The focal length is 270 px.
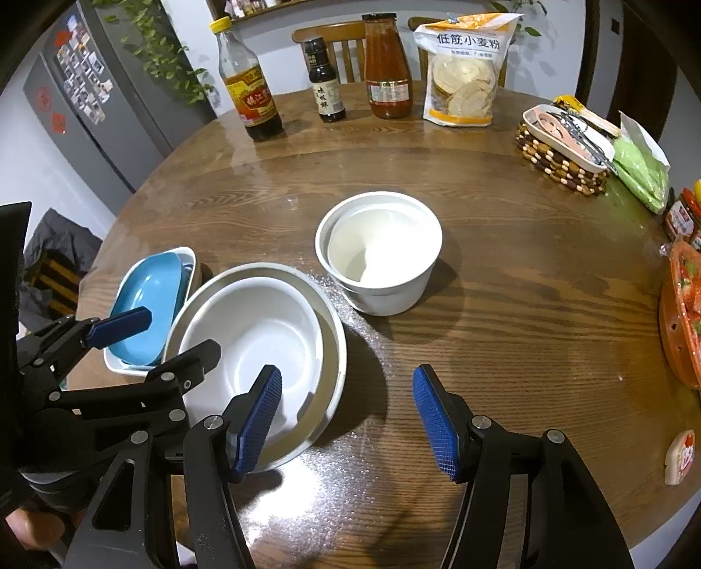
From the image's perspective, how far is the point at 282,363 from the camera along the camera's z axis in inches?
7.52

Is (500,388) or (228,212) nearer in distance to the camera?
(500,388)

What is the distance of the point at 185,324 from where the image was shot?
0.18 m

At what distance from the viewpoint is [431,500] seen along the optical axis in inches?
5.60

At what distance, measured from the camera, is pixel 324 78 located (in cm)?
30.7

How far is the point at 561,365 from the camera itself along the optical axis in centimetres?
16.5

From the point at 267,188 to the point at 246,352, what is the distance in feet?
0.73

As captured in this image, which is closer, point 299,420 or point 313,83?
point 299,420

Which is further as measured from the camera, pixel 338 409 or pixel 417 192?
pixel 417 192

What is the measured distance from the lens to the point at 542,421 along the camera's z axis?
15.0 centimetres

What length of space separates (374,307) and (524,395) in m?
0.14

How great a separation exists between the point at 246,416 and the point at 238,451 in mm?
14

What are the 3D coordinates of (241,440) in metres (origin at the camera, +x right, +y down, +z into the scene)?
(-0.032, 0.042, 0.068)

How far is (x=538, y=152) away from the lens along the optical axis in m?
0.26

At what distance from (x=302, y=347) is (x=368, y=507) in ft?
0.42

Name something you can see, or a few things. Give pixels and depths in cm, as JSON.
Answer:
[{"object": "wooden tabletop", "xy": [503, 306], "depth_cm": 19.8}]

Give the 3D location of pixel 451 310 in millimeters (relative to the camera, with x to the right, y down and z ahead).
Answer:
(83, 9, 205)

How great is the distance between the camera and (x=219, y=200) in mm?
331
